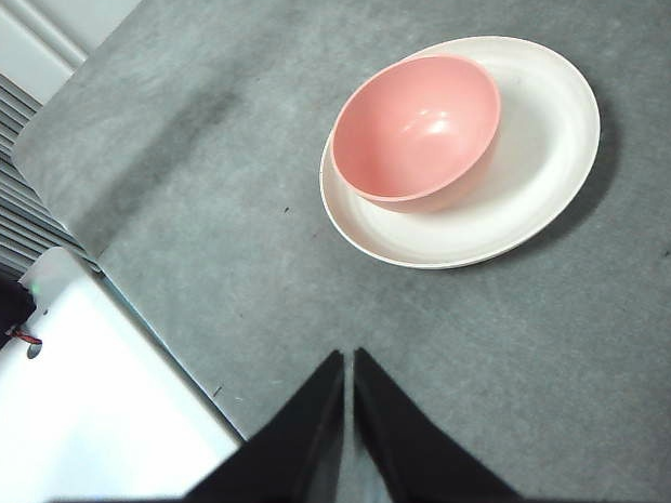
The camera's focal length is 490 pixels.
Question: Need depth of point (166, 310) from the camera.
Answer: 43 cm

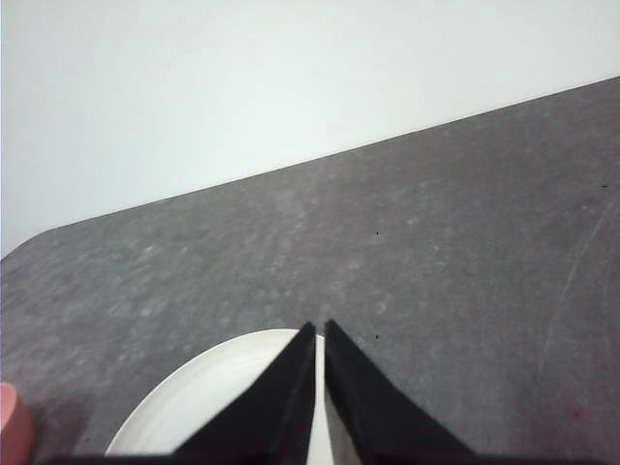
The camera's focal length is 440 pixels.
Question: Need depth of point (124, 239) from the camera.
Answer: 76 cm

